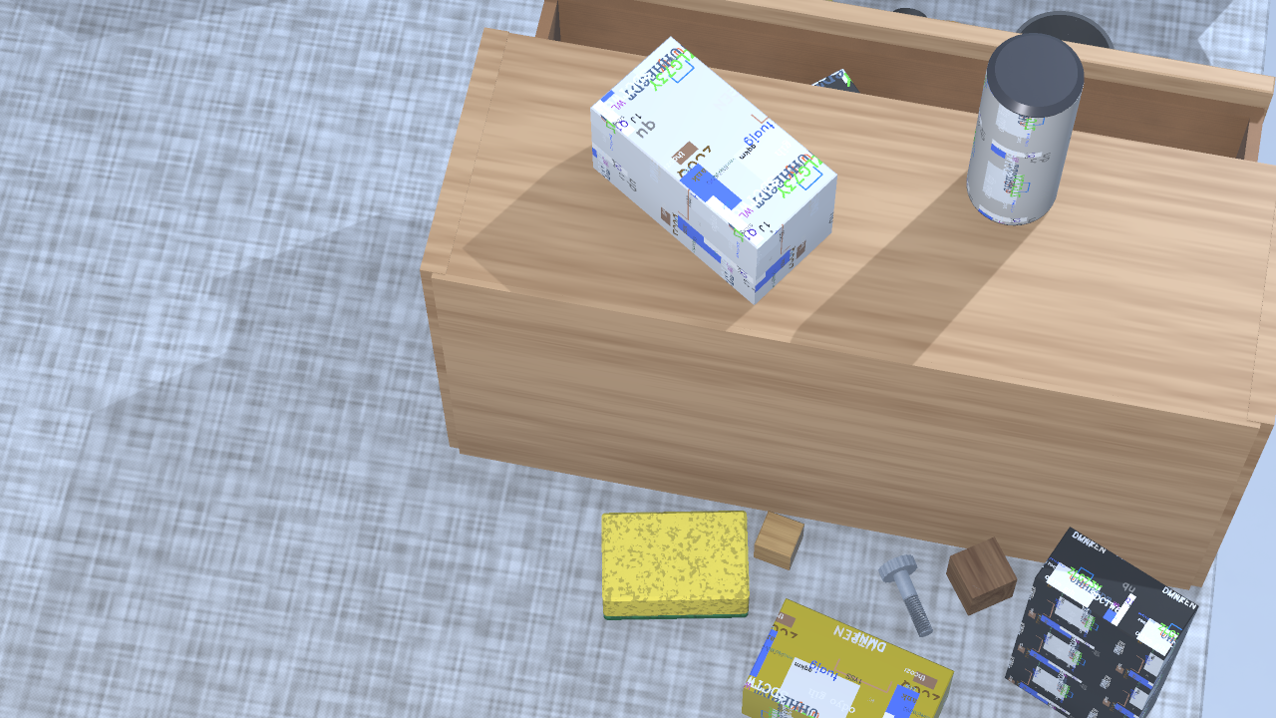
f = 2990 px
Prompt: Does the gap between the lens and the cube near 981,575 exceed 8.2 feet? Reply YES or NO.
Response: NO

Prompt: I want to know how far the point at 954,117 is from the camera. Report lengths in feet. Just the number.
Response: 5.8

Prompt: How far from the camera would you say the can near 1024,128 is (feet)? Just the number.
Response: 5.3

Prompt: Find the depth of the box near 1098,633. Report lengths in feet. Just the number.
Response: 5.7

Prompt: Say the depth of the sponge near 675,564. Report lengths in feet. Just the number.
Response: 6.2

